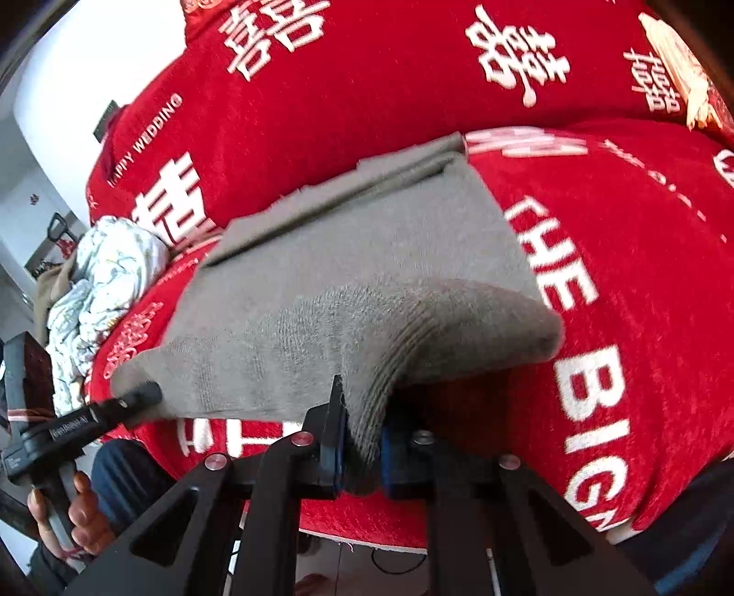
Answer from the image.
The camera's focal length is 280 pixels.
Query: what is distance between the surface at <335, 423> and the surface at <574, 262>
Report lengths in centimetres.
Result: about 16 cm
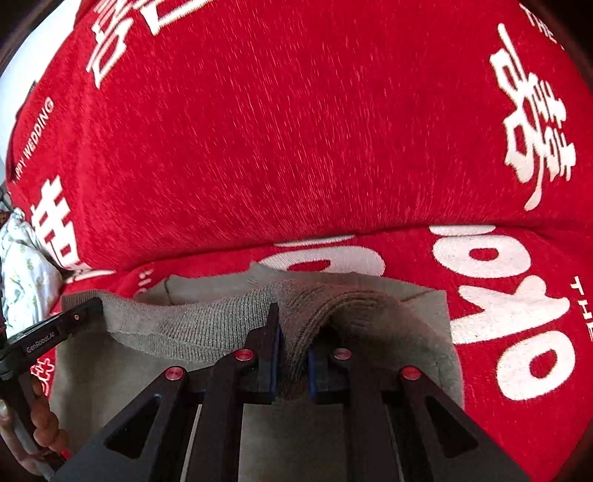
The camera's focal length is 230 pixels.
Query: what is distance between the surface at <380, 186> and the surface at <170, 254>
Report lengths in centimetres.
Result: about 28 cm
